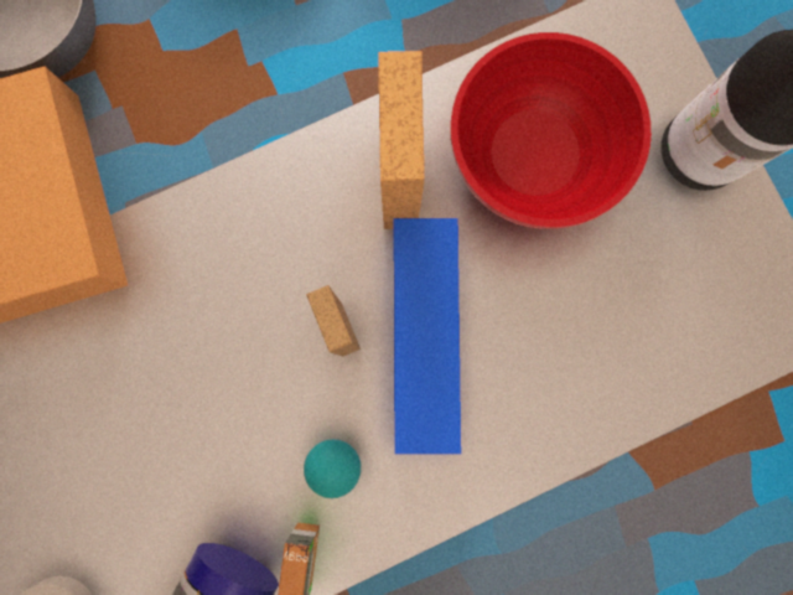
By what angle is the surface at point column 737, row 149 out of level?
90 deg.
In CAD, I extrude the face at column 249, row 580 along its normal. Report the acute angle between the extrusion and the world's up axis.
90 deg.
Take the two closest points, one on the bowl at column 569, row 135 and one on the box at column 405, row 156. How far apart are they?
0.9 inches.
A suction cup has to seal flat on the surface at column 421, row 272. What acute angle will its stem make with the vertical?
0 deg.
